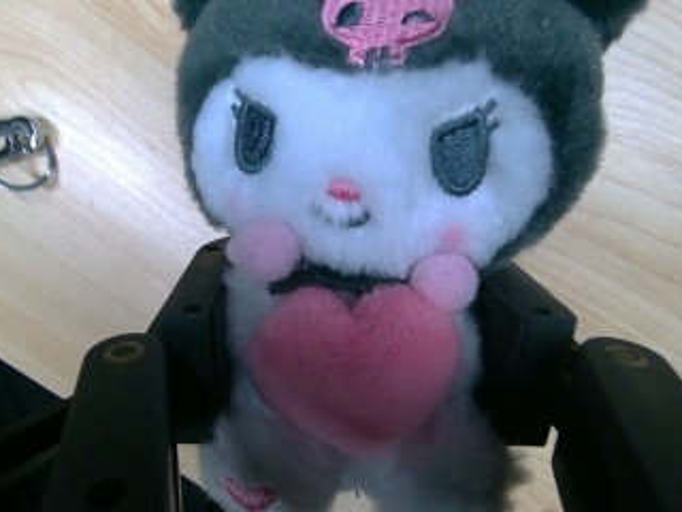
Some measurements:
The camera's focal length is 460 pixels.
Q: The surface at (301, 299) is how far from the camera (cm)?
A: 7.5 centimetres
Q: Quick one: depth of the surface at (668, 62) (cm)?
A: 20.7 centimetres
Q: Depth of the surface at (627, 299) from the viewer (cm)?
A: 23.0 centimetres
Q: Please tell me the depth of the surface at (339, 297) as seen from the camera. (Unit: cm)
A: 7.7 centimetres
Q: How far into the scene is the surface at (484, 336), counting from the camera (cm)?
A: 8.5 centimetres
Q: So how far away from us is the surface at (118, 35) in this picture (cm)?
A: 20.5 centimetres
Q: How far away from the viewer does the surface at (482, 197) sit (cm)?
A: 7.3 centimetres
Q: Length of the straight line joining the surface at (301, 299) and the surface at (339, 297) (cm)?
A: 0.6 centimetres
